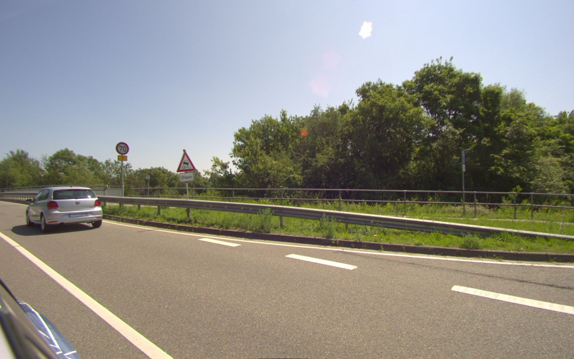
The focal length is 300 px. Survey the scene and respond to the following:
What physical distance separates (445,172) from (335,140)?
10.8m

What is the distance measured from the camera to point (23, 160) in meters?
74.0

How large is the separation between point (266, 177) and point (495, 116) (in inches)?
746

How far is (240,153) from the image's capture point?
30.7m

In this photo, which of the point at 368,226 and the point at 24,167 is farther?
the point at 24,167

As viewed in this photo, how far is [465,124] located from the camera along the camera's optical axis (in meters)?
22.8

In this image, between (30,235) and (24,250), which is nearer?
(24,250)

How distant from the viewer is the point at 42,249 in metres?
7.02

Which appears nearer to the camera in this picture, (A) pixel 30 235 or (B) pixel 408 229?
(B) pixel 408 229

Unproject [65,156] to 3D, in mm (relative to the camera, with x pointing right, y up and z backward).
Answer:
(-42482, 4124, -58319)

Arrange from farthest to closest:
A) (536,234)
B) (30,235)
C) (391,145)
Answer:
(391,145)
(30,235)
(536,234)

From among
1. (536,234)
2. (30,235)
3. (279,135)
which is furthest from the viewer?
(279,135)

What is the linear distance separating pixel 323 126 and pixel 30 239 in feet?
73.0

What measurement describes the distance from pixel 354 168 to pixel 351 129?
11.7 ft

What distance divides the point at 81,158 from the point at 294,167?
2068 inches

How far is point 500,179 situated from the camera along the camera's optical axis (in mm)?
25745

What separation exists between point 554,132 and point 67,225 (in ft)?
120

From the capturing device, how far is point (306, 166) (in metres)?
26.4

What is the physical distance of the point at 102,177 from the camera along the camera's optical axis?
6290 centimetres

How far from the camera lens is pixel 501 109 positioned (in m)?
27.6

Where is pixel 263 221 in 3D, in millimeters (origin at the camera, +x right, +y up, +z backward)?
(-546, -1199, -8510)

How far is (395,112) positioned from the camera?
2263 cm

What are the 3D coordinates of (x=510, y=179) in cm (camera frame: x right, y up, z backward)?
(1667, -7, -2184)
